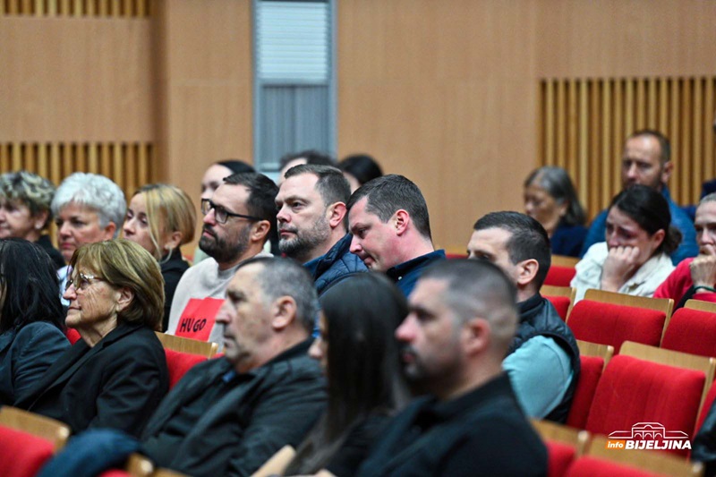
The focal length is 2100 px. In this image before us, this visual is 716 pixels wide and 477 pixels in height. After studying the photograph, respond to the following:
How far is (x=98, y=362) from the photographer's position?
674 centimetres

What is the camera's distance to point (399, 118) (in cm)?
1623

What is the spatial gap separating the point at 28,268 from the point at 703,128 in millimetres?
10788

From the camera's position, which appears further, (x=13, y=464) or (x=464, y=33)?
(x=464, y=33)

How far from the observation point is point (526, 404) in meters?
6.25

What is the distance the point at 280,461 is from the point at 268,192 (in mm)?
3912

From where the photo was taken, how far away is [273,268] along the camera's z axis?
5.77 m

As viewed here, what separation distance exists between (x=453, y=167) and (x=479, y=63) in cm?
84

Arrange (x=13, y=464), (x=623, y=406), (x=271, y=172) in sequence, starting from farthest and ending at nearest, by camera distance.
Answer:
1. (x=271, y=172)
2. (x=623, y=406)
3. (x=13, y=464)

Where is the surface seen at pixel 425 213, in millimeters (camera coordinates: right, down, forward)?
(246, -91, 7652)

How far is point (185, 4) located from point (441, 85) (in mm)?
2267

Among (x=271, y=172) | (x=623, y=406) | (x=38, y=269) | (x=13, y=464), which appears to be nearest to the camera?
(x=13, y=464)

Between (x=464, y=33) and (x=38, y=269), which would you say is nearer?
(x=38, y=269)

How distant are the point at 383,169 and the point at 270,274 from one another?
407 inches

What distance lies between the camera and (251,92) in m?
15.6

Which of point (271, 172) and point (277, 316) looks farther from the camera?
point (271, 172)

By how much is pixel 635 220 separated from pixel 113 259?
330 centimetres

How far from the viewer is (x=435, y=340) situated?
4.32m

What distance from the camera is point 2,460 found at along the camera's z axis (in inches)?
199

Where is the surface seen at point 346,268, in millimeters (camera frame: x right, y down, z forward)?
(-41, 107, 7629)

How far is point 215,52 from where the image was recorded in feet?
50.3

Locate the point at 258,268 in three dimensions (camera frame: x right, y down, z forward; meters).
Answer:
(-0.27, 0.08, 5.77)

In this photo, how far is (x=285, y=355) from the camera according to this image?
5605 millimetres
